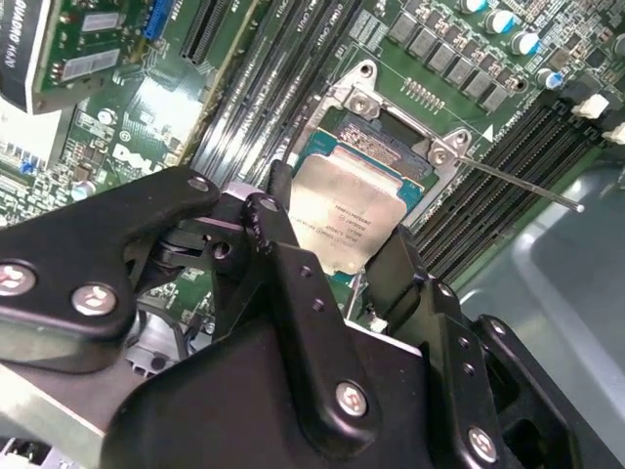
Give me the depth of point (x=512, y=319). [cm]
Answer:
19.0 centimetres
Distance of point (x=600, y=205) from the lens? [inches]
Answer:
7.1 inches
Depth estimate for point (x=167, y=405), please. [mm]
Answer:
54 millimetres
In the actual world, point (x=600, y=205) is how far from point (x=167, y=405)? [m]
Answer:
0.205 metres
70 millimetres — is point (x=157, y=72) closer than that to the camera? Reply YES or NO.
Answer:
NO
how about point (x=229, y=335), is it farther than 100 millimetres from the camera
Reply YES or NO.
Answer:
NO
